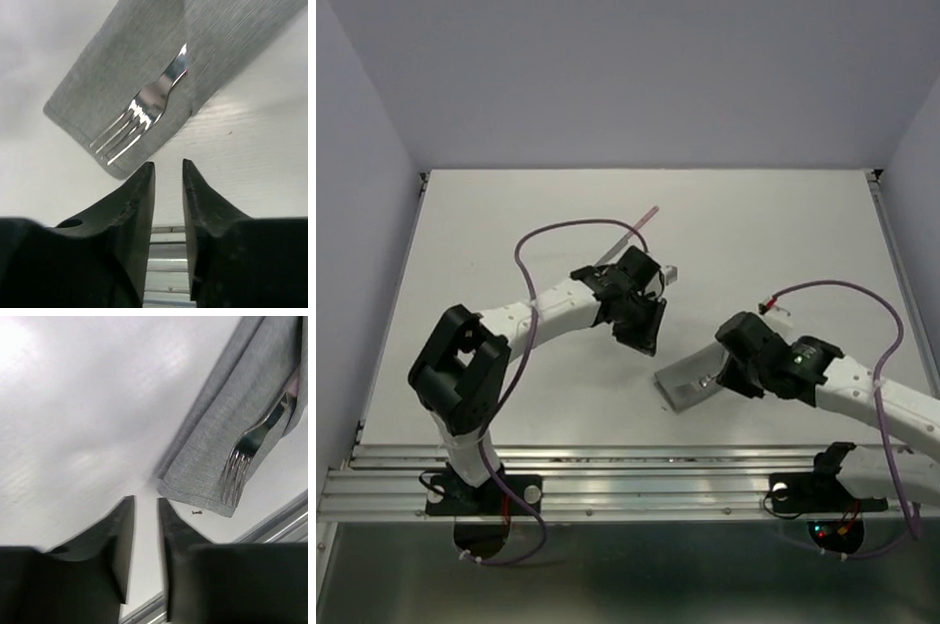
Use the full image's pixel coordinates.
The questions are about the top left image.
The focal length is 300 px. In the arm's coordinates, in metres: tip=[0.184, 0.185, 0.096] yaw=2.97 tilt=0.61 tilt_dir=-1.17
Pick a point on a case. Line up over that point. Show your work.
Case: at (222, 24)
Going straight down, the gripper lands at: (209, 120)
Gap right in the image ≈ 0.014 m
Gap up in the image ≈ 0.067 m
Image right, in the arm's axes = (cos(yaw), sin(yaw)) = (cos(2.97), sin(2.97)) = (-0.985, 0.171)
Image up, in the arm's axes = (-sin(yaw), cos(yaw)) = (-0.171, -0.985)
Move = gap right × image right + gap up × image up = 0.014 × (-0.985, 0.171) + 0.067 × (-0.171, -0.985) = (-0.025, -0.064) m
New position = tip + move = (0.184, 0.185) + (-0.025, -0.064) = (0.159, 0.121) m
Distance to move = √((-0.025)² + (-0.064)²) = 0.069 m
Lined up before the move (within 0.02 m)? 0.069 ≥ 0.02, so no
